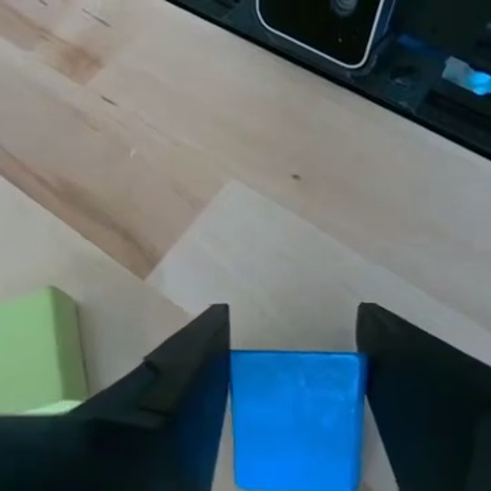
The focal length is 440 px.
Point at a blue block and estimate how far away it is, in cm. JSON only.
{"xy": [293, 412], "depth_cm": 9.3}
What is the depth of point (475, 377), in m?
0.069
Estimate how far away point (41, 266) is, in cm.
13.5
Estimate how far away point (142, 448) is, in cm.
4.5
